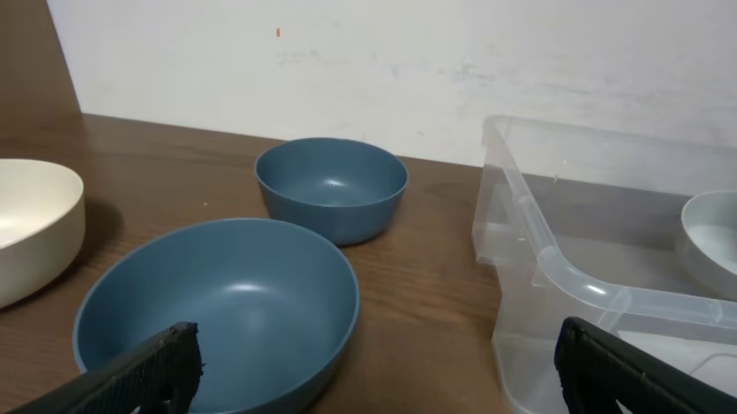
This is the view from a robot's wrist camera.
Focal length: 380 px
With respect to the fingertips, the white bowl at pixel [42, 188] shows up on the left side of the frame.
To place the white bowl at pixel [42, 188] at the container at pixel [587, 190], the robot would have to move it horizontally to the right in the image.
